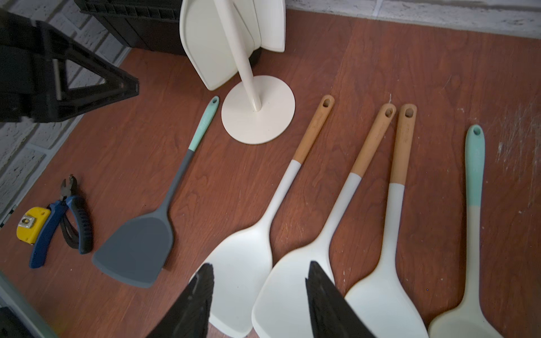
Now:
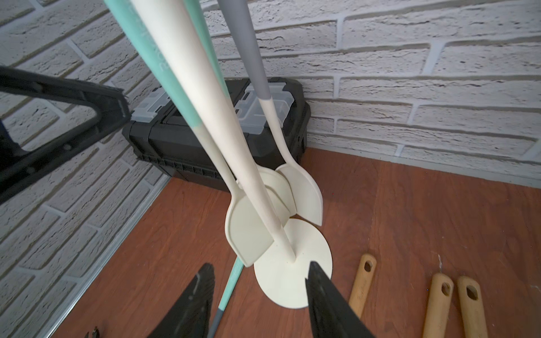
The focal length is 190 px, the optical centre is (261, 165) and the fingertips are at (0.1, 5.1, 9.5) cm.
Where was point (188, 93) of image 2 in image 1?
out of view
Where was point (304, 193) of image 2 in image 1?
[268, 14]
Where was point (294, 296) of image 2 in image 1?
[258, 135]
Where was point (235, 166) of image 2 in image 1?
out of view
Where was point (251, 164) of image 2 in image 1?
out of view
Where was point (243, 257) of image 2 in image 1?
[204, 78]
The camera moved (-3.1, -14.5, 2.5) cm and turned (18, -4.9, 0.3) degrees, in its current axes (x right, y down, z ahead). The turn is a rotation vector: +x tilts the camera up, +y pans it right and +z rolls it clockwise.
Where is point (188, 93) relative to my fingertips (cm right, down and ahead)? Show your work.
Same point in image 1: out of view, so can't triangulate
Estimated depth ≈ 8.8 cm
Right of the camera ≈ -3.3 cm
Down from the camera ≈ -3.1 cm
From the fingertips = (right, down, depth) - fingertips = (-3.3, -3.1, 8.8) - (0.1, 5.1, 9.5) = (-3.4, -8.2, -0.7) cm
Is that point where the fingertips would close? no
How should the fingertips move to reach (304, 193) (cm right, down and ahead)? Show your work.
Same point in image 1: (268, 14)
Lens distortion: small, but non-square pixels can throw off triangulation
Estimated depth ≈ 26.5 cm
Right of the camera ≈ 6.0 cm
Down from the camera ≈ 3.6 cm
From the fingertips = (right, down, depth) - fingertips = (6.0, 3.6, 26.5) - (0.1, 5.1, 9.5) = (5.9, -1.5, 17.0) cm
Is that point where the fingertips would close? no
